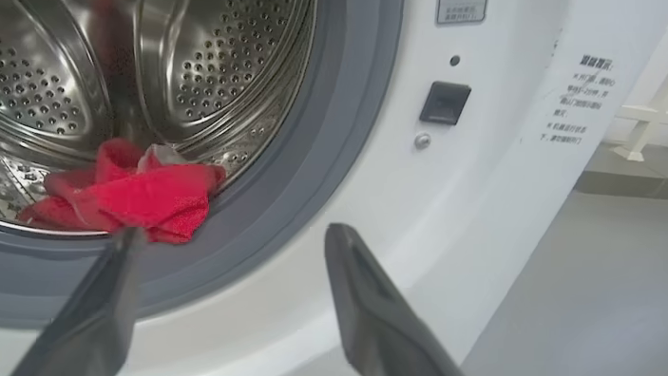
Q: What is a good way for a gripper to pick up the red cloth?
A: Pinch a raised fold and lift
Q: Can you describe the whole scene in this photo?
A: The view looks into an open front-loading washing machine with a shiny, perforated metal drum and a grey rubber seal. A crumpled red cloth lies at the bottom of the opening, with a bit of greyish fabric behind it. Dark gripper fingers reach in from below, and a pale floor is visible on the right.
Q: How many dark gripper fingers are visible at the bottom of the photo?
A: There are two gripper fingers.
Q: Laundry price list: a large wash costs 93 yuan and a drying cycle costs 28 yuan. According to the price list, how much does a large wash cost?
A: 93 yuan
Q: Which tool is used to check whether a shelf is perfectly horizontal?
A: A spirit level
Q: Depth-wise, the point at (464, 176) or the steel drum at (5, 23): which comes first? Answer in a sentence.
A: Of the point at (464, 176) and the steel drum at (5, 23), the lower depth value goes to the point at (464, 176).
